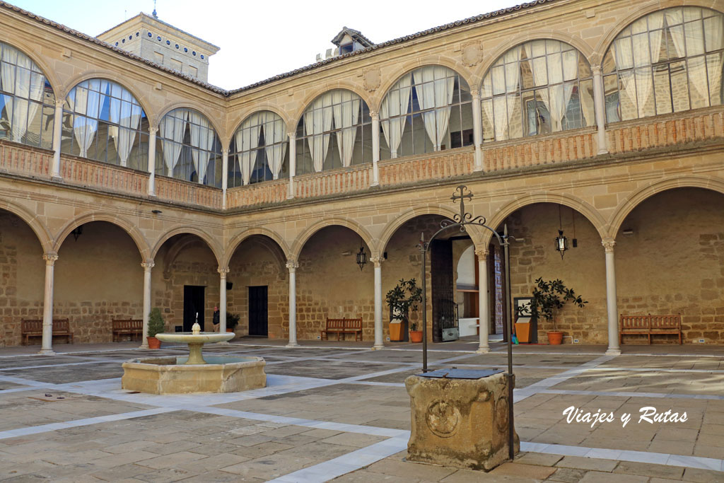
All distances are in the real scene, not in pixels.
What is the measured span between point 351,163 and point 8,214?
9.08m

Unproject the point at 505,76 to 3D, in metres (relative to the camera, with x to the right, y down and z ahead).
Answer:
(3.42, -3.94, 13.55)

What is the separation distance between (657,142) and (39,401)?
11616 mm

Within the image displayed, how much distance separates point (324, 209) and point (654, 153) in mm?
8132

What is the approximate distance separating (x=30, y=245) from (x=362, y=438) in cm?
1379

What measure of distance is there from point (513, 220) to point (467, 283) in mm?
8109

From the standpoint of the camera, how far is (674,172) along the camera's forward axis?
11227mm

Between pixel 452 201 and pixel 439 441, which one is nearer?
pixel 439 441

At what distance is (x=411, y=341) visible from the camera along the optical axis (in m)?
16.1

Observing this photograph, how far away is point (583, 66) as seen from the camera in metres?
12.7

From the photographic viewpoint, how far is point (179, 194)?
1658 centimetres

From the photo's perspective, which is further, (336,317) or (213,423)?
(336,317)

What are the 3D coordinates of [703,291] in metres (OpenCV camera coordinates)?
(7.52, 1.09, 12.48)

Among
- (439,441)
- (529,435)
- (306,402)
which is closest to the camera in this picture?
(439,441)

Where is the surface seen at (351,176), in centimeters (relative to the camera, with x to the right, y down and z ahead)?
(-28, -176, 1531)

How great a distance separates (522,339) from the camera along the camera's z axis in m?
14.6

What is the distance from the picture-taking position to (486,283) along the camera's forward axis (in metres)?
12.8

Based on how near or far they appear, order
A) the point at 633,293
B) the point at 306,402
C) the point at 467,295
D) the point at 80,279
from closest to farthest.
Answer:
the point at 306,402 → the point at 633,293 → the point at 80,279 → the point at 467,295

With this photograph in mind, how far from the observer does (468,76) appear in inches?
548

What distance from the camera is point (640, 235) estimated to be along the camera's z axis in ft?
43.7

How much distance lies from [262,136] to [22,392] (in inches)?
459

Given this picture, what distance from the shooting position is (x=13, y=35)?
43.4 ft
